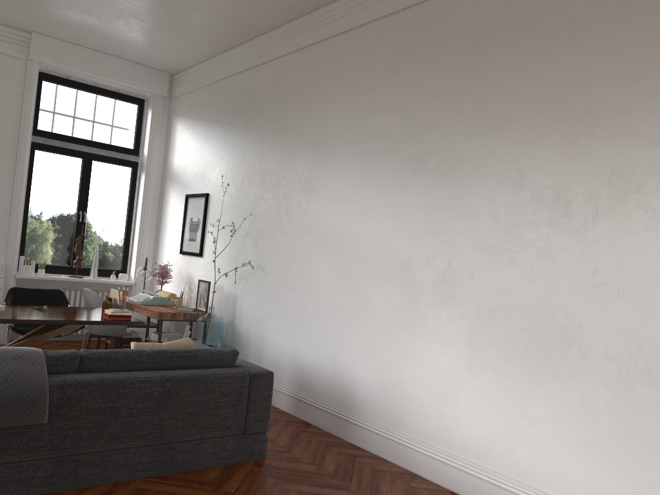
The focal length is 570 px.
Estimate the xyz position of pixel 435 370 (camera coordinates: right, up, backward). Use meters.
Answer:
(0.77, -0.81, -4.20)

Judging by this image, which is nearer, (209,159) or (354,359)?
(354,359)

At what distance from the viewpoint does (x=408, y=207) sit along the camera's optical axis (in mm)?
4543

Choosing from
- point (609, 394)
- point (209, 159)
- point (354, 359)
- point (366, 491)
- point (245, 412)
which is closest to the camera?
point (609, 394)

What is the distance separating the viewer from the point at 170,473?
147 inches

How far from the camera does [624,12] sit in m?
3.33

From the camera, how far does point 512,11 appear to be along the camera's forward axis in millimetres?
3942

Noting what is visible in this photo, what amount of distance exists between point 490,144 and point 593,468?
2158 mm

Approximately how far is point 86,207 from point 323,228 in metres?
4.40

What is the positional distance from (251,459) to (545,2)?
12.2ft

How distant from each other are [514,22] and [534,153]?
958 millimetres

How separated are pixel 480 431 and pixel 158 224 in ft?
20.0

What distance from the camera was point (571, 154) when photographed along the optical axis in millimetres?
3515

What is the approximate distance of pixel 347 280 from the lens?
5041mm

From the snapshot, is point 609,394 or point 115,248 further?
point 115,248

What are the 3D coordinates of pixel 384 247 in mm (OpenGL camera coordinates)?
(450, 100, -4720)

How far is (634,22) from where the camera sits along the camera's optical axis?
3.28 meters

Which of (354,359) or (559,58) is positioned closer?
(559,58)

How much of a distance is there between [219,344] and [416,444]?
280cm

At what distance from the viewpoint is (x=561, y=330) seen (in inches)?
137

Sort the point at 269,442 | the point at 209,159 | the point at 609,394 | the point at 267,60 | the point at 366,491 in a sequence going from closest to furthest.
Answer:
the point at 609,394, the point at 366,491, the point at 269,442, the point at 267,60, the point at 209,159

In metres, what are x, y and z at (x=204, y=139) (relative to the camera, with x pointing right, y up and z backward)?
(-1.65, 1.58, -7.51)

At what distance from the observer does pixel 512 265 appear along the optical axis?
12.4 feet
